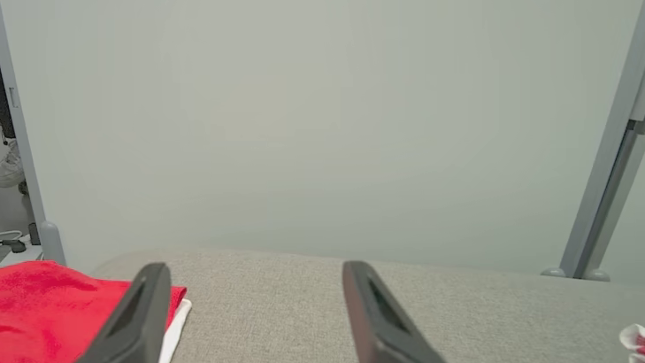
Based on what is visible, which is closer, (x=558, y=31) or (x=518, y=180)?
(x=558, y=31)

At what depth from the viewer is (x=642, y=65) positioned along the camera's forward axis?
0.674 m

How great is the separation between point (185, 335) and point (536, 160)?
0.603 meters

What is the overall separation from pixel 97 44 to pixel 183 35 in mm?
151

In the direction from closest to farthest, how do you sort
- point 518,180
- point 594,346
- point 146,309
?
point 146,309 < point 594,346 < point 518,180

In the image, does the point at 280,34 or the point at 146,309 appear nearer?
the point at 146,309

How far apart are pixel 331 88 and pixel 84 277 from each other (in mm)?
475

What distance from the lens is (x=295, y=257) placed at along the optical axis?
0.495 metres

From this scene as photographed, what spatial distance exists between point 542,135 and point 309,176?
35.8 centimetres

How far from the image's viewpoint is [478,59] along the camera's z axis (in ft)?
2.237

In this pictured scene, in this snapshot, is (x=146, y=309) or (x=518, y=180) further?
(x=518, y=180)

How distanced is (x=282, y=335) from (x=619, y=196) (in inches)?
25.27

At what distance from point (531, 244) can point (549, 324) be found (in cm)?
41.4

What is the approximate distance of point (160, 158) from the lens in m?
0.765

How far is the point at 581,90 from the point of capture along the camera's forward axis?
68.5 centimetres

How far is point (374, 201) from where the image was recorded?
2.486ft

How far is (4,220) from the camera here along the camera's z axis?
142.3cm

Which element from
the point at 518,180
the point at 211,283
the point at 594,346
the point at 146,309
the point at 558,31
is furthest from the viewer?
the point at 518,180

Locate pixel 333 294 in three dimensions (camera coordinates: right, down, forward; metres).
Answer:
(0.011, 0.108, 0.410)

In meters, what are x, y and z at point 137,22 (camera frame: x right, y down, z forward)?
(-0.293, -0.252, 0.696)

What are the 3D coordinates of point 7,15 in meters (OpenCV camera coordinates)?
(-0.527, -0.283, 0.704)

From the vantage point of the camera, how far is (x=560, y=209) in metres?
0.739

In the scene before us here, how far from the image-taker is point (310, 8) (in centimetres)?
67.6
